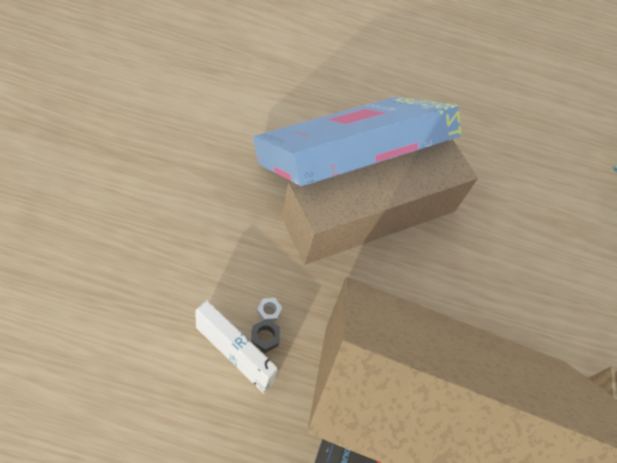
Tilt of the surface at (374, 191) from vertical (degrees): 90
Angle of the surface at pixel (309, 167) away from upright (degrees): 45
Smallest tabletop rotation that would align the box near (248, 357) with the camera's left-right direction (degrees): 42
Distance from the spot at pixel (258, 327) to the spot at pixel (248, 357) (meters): 0.034
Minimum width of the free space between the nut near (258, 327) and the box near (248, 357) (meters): 0.007
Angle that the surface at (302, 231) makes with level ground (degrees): 90
